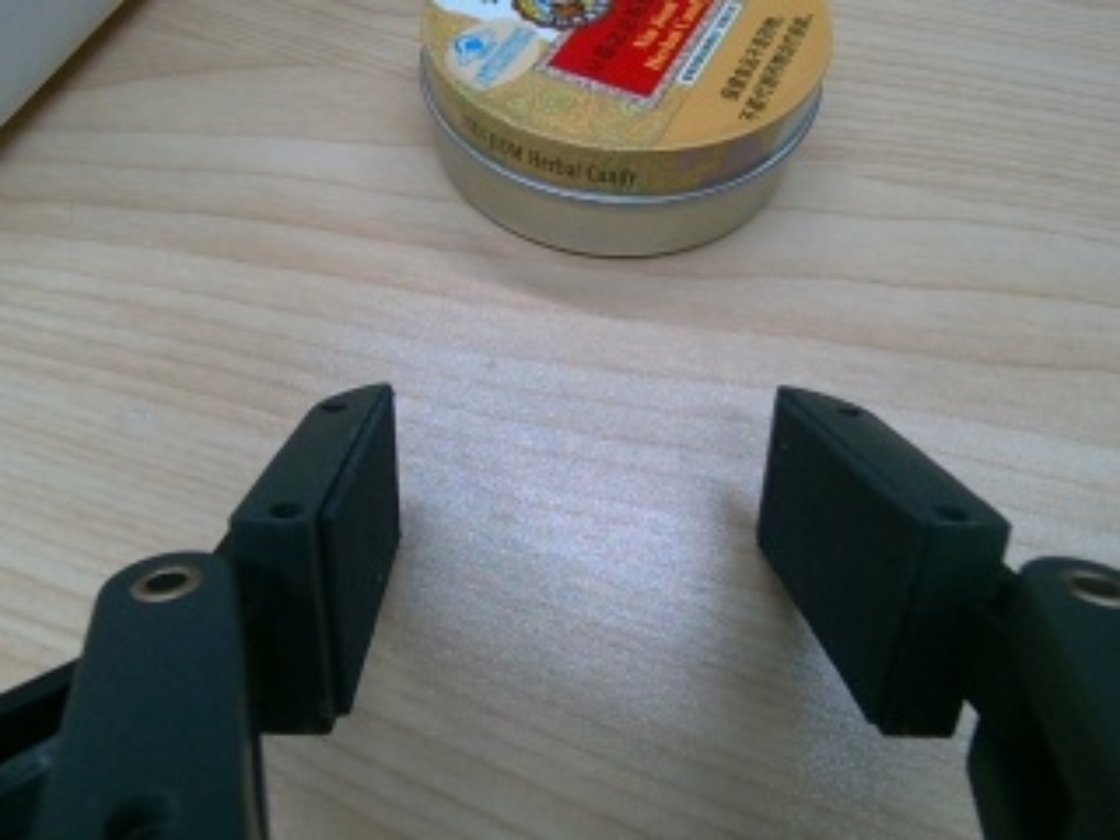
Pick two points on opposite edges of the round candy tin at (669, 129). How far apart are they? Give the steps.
Real span ≈ 6.2 cm
Edge pixels: (435, 129), (810, 129)
Span in pixels = 810 − 435 = 375 px
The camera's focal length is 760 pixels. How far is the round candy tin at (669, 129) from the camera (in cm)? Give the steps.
Depth = focal length × real span ÷ span in pixels = 760 × 6.2 ÷ 375 = 12.6 cm
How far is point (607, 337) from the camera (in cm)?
12.5
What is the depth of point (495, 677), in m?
0.099
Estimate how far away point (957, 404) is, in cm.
11.9
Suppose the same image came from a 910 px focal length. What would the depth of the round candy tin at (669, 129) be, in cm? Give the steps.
Depth = focal length × real span ÷ span in pixels = 910 × 6.2 ÷ 375 = 15.0 cm
